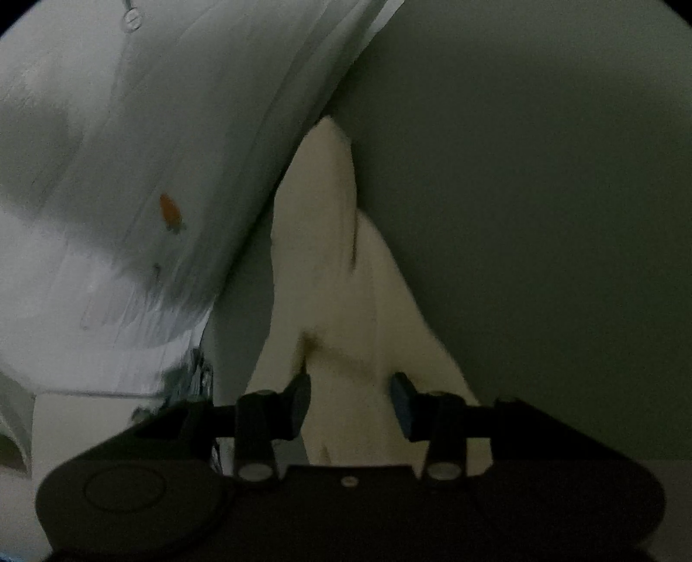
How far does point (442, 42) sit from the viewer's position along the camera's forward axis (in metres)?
0.197

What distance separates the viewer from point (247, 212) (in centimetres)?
42.5

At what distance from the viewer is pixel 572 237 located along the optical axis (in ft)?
0.402

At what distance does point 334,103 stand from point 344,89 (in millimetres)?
23

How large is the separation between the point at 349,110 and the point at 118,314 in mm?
575

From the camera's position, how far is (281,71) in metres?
0.265

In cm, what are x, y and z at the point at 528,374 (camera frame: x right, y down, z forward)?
(8.4, 3.7, 13.5)

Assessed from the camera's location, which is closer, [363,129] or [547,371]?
[547,371]

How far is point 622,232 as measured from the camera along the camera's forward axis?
0.333 ft

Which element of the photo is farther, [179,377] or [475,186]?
[179,377]

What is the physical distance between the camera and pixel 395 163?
23.2 centimetres

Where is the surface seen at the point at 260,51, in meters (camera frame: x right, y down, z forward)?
(-0.090, -0.239, 0.235)

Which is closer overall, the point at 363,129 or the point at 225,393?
the point at 363,129

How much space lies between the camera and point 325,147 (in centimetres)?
22.4

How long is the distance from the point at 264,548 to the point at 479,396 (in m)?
0.144

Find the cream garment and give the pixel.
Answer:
[342,311]

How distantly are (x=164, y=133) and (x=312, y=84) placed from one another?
6.74 inches

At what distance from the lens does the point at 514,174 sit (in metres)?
0.150
